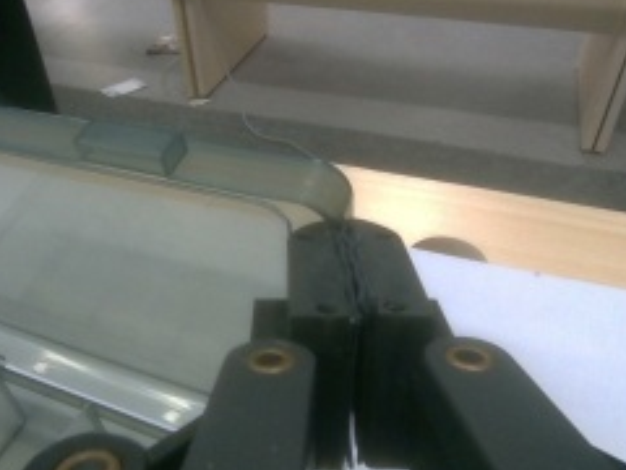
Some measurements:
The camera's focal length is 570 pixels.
distance from camera to the point at (66, 37) (inches):
88.7
the point at (442, 30) vs the point at (410, 439) nearer camera:
point at (410, 439)
estimated 3D distance, the point at (97, 77) to the point at (345, 238) (inches):
82.8
spatial distance the point at (66, 37) to the point at (538, 225) (inches):
92.1
farther from camera (the point at (483, 215) vs the point at (97, 77)):
point at (97, 77)
